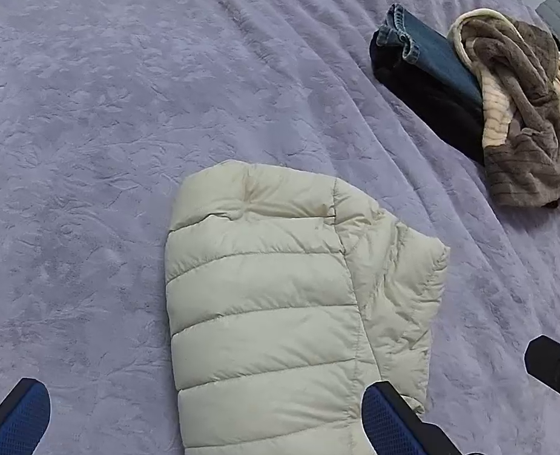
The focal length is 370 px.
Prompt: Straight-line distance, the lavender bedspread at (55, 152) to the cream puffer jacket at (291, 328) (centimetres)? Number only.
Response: 34.4

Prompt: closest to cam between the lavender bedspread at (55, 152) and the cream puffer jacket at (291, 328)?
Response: cream puffer jacket

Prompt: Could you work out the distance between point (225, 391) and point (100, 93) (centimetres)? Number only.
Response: 42.1

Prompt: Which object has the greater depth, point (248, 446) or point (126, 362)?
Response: point (126, 362)

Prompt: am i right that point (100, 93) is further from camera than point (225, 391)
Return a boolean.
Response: true

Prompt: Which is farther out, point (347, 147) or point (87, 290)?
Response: point (347, 147)

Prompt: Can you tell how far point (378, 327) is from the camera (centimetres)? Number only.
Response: 30.2

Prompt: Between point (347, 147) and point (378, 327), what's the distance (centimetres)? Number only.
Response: 28.5

